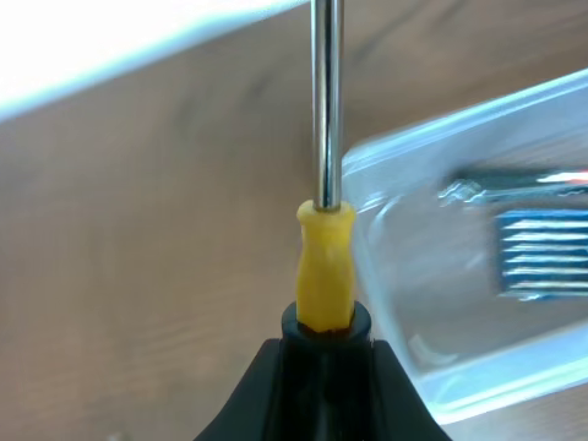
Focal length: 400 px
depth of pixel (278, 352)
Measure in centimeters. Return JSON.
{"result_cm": 8.5}
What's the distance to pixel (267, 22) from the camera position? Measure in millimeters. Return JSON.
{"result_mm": 436}
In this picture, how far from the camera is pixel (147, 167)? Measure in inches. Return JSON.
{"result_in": 16.5}
